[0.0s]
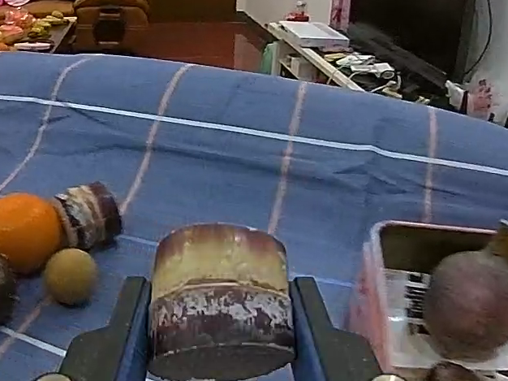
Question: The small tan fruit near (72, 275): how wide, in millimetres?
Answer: ~27 mm

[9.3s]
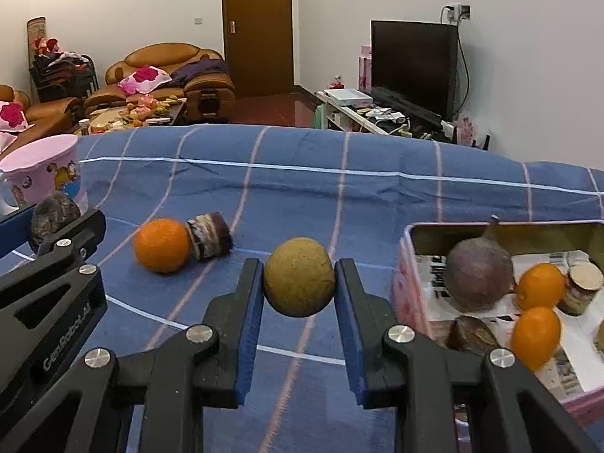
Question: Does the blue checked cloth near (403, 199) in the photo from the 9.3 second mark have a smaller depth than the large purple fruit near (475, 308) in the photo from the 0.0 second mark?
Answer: Nope

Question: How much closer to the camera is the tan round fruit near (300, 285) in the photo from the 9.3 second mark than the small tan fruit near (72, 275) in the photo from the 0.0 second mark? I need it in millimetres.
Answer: 118 mm

